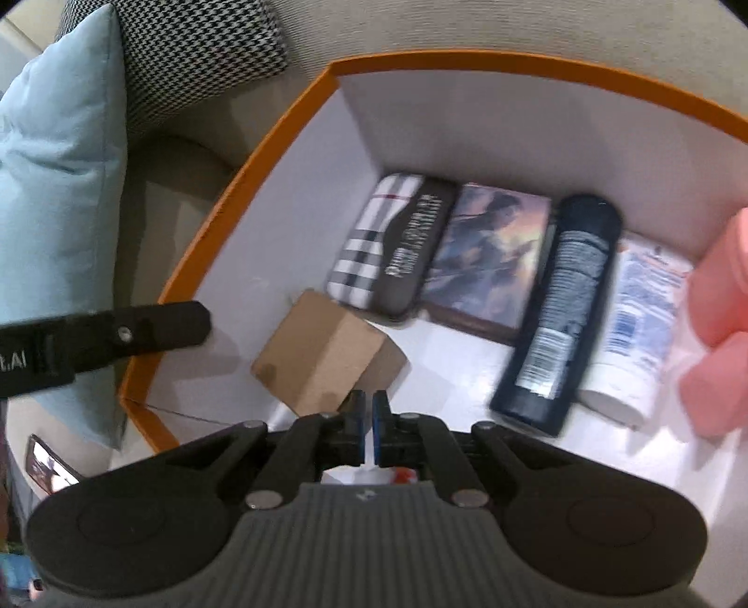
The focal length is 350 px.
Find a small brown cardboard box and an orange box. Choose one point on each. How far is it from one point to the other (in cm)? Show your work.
Small brown cardboard box: at (327, 351), depth ~ 16.8 cm
Orange box: at (220, 206), depth ~ 14.0 cm
Gap across the image ~ 8.1 cm
Depth gap = 16.8 - 14.0 = 2.8 cm
Total distance = sqrt(gap across the image**2 + depth gap**2) = sqrt(8.1**2 + 2.8**2) = 8.6 cm
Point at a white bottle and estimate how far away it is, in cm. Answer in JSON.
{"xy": [631, 323], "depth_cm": 13.9}
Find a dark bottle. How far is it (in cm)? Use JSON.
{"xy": [557, 318], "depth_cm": 14.7}
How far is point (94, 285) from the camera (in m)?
0.236
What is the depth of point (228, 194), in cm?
14.1
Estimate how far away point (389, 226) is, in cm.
21.1
